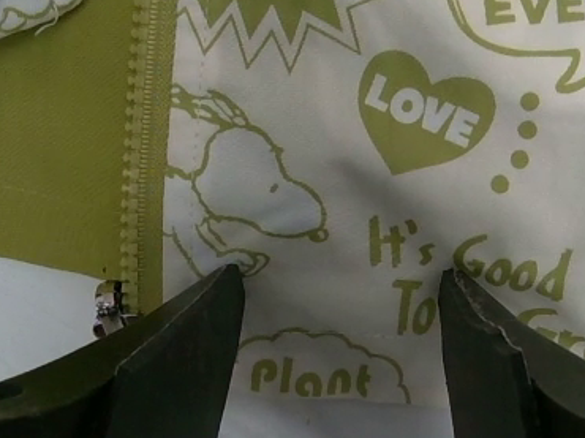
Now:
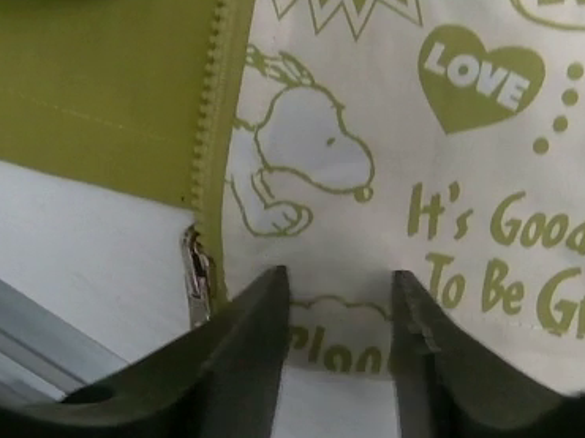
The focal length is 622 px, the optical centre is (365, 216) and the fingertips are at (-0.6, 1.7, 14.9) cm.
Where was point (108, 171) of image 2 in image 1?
[20, 242]
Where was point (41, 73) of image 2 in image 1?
out of view
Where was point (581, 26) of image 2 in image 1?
[533, 49]
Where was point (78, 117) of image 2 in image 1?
out of view
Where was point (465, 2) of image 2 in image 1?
[406, 25]
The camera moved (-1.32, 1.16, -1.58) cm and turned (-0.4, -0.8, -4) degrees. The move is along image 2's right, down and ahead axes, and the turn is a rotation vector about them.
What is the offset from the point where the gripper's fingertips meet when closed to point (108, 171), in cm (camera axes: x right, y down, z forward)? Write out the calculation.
Match in image 1: (20, 242)
Lens distortion: small
Without the rotation = (20, 242) rotated by (0.4, 0.8, 4) degrees = (30, 214)
Disparity in x = 30 − 108 = -78 px
Pixels from centre = 30 − 365 = -335 px
Depth = (focal length × move right − pixels from centre × move ahead) / disparity = (622 × (-1.32) − (-335) × (-1.58)) / (-78) = (-821.04 − 529.3) / (-78) = -1350.34 / (-78) = 17.3 cm
Right of the camera = (x − centre x) × depth / focal length = (108 − 365) × 17.3 / 622 = -7.1 cm
Down from the camera = (y − centre y) × depth / focal length = (171 − 216) × 17.3 / 622 = -1.3 cm
From the fingertips = (right, down, depth) − fingertips = (-7.1, -1.3, 17.3) − (-0.6, 1.7, 14.9) = (-6.5, -3.0, 2.4) cm
Would the fingertips close on that exact spot? no
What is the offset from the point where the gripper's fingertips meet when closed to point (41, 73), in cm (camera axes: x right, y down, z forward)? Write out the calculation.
Match in image 1: out of view, so can't triangulate
Depth ≈ 16.4 cm
Right of the camera = (x − centre x) × depth / focal length = (41 − 365) × 16.4 / 622 = -8.5 cm
Down from the camera = (y − centre y) × depth / focal length = (73 − 216) × 16.4 / 622 = -3.8 cm
From the fingertips = (right, down, depth) − fingertips = (-8.5, -3.8, 16.4) − (-0.6, 1.7, 14.9) = (-7.9, -5.5, 1.5) cm
Would the fingertips close on that exact spot? no
